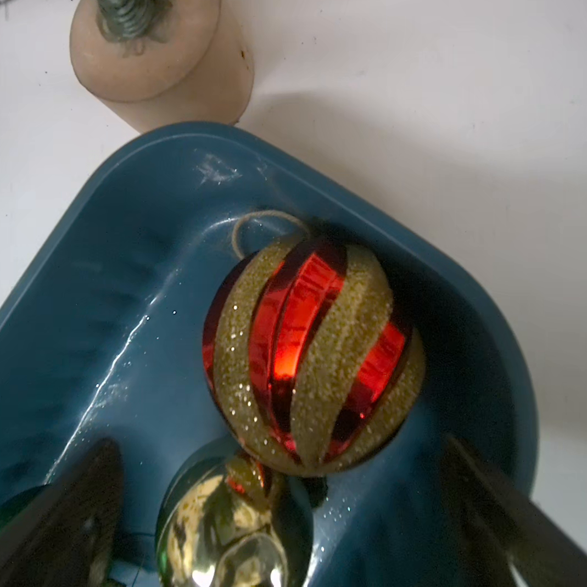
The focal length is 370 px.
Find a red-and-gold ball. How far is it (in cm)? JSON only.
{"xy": [313, 355], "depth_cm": 10.8}
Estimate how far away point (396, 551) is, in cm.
14.2
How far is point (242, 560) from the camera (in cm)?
12.0
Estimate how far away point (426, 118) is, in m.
0.186
